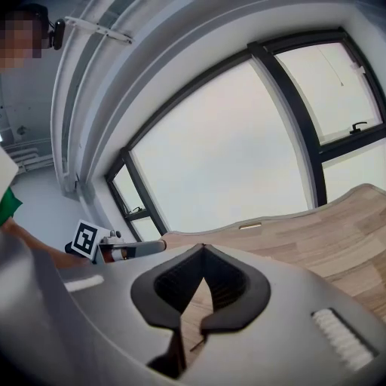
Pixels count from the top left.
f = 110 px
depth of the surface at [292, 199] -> 702 millimeters.
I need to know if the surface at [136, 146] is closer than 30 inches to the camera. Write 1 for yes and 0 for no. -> 0
